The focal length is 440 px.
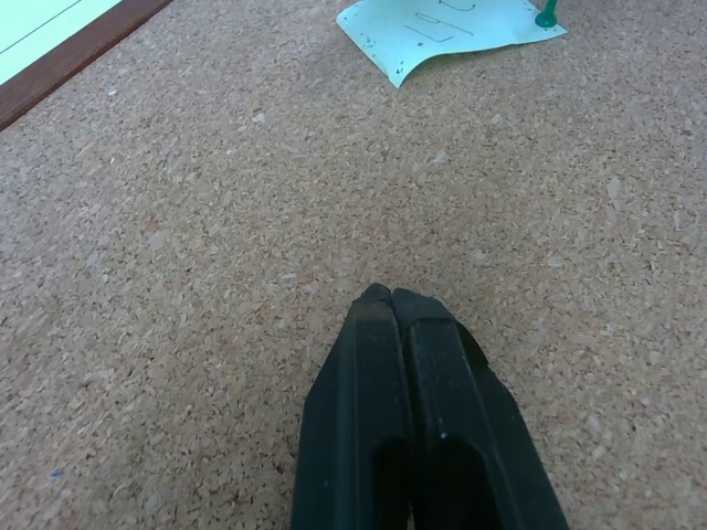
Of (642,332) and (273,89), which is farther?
(273,89)

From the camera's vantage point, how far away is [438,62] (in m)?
0.155

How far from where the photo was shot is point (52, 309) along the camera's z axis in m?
0.111

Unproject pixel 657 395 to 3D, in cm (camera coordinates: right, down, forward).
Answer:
(6.6, 2.8, 9.3)

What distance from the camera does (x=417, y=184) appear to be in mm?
126

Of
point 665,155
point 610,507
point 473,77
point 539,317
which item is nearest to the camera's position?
point 610,507

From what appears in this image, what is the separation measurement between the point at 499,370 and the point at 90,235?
115mm

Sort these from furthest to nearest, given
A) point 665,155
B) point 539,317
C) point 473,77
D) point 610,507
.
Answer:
point 473,77 > point 665,155 > point 539,317 > point 610,507

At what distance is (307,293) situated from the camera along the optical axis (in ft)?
0.360

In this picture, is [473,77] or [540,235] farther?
[473,77]

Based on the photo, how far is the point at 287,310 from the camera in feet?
0.353

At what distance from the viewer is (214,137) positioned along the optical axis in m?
0.141

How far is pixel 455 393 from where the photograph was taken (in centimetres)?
6.2

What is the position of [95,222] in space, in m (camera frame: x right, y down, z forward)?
(-0.075, -0.013, 0.125)

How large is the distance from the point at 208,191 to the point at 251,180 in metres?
0.013

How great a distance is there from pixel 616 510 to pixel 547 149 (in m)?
0.096

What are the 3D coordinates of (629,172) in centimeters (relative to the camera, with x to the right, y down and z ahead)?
(8.0, -2.8, 12.5)

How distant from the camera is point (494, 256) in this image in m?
0.113

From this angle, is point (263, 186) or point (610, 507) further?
point (263, 186)

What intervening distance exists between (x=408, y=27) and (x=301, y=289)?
11.8 cm

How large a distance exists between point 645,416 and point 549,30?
5.54 inches

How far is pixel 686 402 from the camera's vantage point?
92mm
